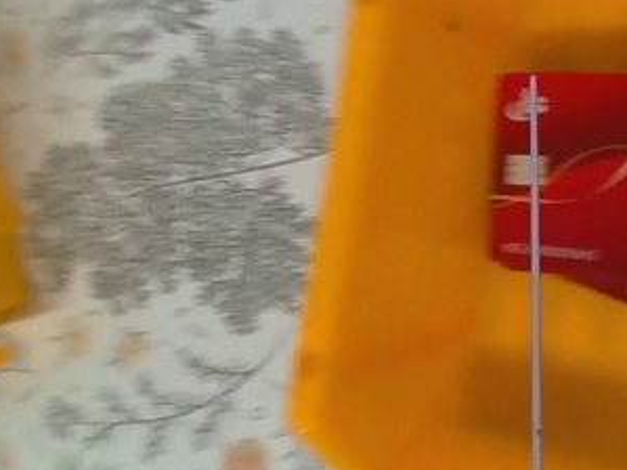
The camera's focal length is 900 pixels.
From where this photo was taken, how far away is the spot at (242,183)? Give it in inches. 13.1 in
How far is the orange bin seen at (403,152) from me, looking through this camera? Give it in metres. 0.224 m
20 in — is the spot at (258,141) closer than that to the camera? yes
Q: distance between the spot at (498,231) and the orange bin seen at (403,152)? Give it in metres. 0.047 m
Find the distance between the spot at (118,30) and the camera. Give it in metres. 0.364 m
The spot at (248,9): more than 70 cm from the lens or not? no
